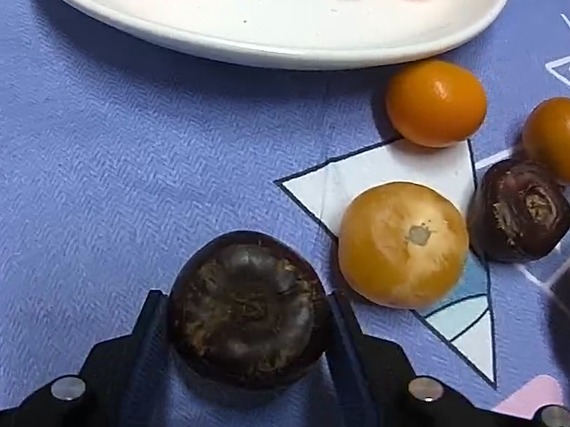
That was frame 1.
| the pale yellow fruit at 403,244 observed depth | 4.9 inches. |
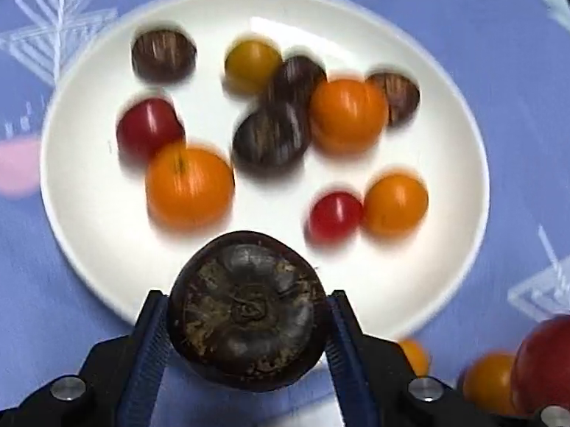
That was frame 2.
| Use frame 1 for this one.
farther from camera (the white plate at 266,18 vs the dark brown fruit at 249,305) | The white plate. |
